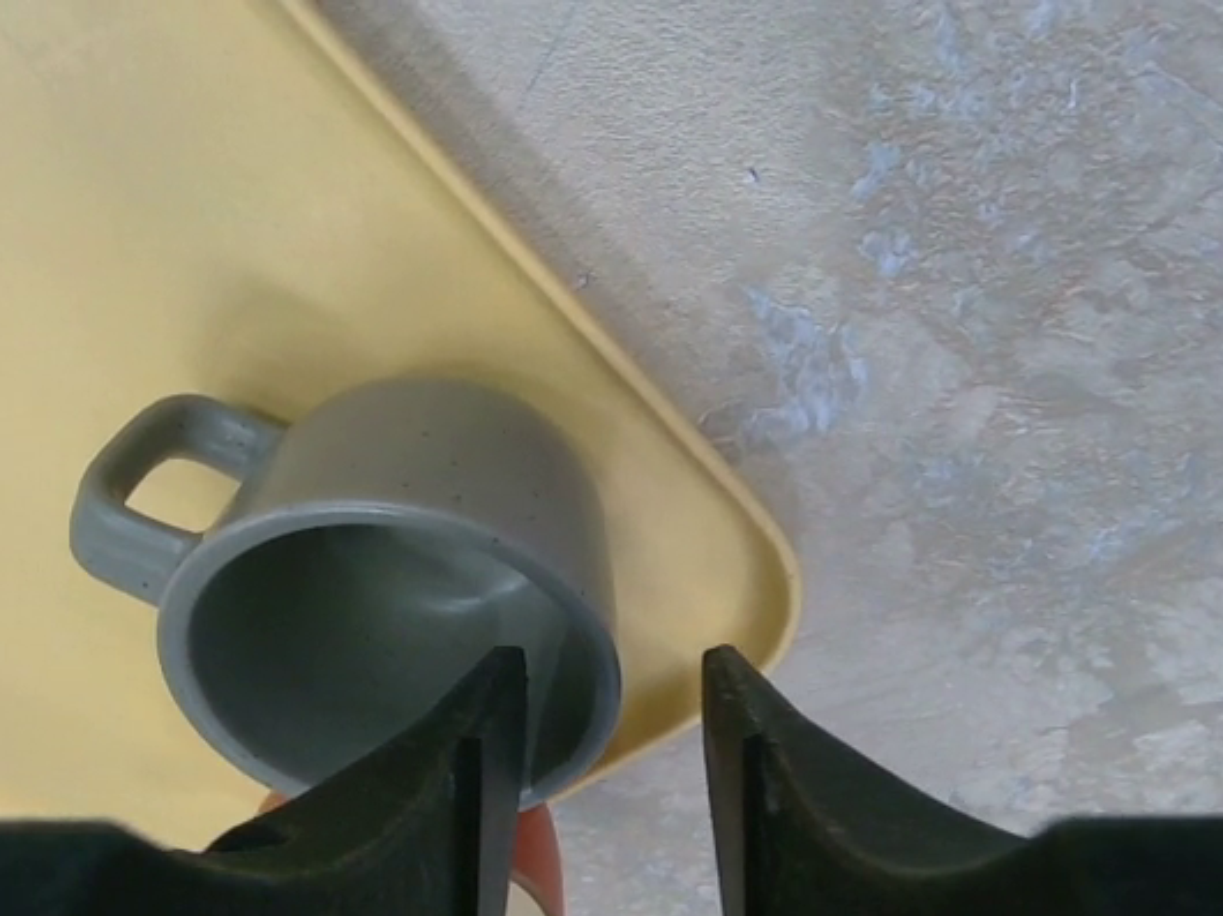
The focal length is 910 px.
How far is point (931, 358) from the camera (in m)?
0.16
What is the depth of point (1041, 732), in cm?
22.4
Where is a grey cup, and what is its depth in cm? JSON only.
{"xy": [365, 582], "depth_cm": 17.4}
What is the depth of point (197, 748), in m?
0.22
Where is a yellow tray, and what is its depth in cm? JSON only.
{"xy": [134, 201], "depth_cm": 14.0}
